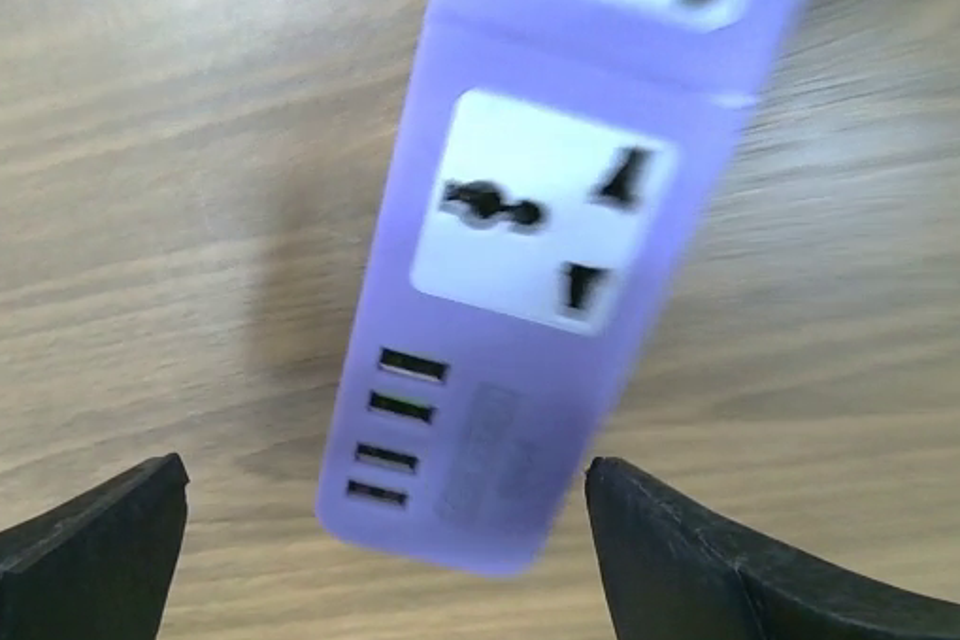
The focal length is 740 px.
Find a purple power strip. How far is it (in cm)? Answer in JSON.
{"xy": [591, 68], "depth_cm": 10.4}
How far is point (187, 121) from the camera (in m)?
0.146
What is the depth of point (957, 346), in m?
0.156
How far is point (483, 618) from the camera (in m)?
0.210
